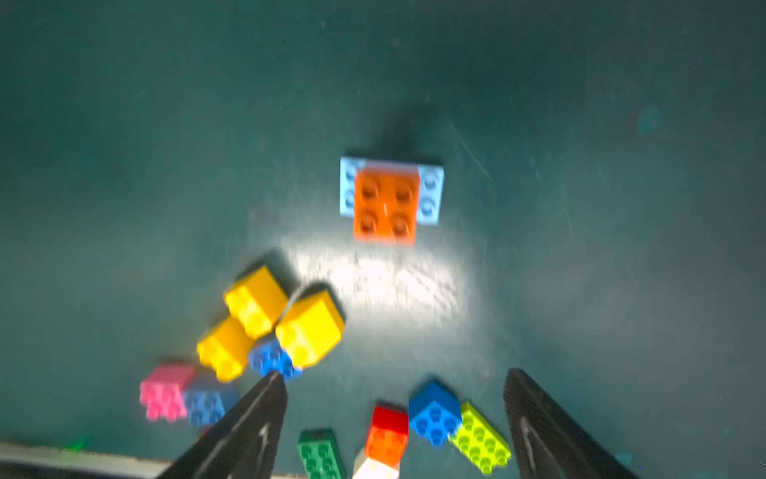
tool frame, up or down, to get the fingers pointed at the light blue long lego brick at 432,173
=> Up.
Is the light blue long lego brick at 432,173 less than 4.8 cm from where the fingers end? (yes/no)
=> No.
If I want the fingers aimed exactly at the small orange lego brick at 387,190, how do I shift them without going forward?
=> 0.0 cm to the left, then 4.6 cm up.
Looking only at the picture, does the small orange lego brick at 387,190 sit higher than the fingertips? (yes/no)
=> Yes.
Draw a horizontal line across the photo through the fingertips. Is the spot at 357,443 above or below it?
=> Below.
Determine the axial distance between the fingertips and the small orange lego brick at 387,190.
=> 7.1 cm.
